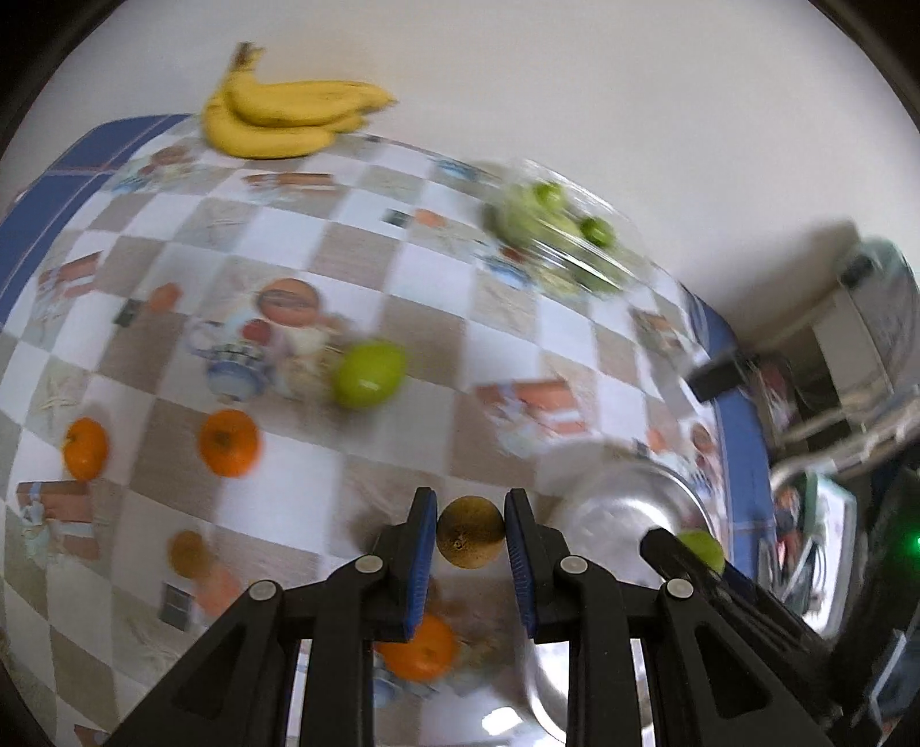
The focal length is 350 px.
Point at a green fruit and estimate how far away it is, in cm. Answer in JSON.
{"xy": [368, 374], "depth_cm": 19.1}
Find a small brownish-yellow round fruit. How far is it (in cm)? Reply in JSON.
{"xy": [471, 525], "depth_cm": 11.6}
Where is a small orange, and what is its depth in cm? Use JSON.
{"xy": [228, 439], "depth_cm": 14.7}
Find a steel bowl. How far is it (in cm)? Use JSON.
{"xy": [605, 517], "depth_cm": 25.4}
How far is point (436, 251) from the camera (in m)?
0.29
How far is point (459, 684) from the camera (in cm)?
16.9
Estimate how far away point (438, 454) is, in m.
0.22
